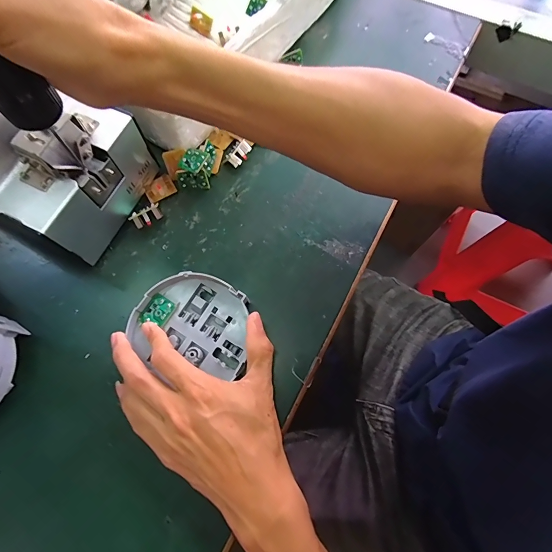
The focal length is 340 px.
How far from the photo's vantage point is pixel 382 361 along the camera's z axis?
1.611 feet

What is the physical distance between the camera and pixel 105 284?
1.064 feet

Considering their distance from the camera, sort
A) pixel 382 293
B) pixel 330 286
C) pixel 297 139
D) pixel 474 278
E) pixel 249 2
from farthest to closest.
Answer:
pixel 474 278 > pixel 382 293 > pixel 249 2 > pixel 330 286 > pixel 297 139

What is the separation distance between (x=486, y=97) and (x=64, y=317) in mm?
827

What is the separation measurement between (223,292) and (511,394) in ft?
0.87

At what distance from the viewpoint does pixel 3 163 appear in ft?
0.89

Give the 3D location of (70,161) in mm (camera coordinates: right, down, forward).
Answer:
(-161, -90, 265)

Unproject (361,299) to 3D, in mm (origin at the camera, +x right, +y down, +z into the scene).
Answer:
(139, 38, 546)

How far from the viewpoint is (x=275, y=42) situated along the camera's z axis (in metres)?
0.37

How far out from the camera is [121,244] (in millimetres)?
336

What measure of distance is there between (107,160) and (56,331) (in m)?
0.16

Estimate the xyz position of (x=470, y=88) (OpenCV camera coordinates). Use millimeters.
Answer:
(392, -378, 680)

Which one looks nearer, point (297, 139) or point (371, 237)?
point (297, 139)

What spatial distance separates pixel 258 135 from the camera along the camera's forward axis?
0.732ft

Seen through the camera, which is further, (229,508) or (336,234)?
(336,234)

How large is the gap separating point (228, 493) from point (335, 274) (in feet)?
0.65

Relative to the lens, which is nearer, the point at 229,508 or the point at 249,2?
the point at 229,508

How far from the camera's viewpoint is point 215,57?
184mm

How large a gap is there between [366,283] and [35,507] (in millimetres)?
492

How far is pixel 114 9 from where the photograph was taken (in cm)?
16.3

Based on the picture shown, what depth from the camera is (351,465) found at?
0.45 m

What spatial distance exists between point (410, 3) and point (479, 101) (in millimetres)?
372

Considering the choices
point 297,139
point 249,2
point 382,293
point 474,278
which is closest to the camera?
point 297,139
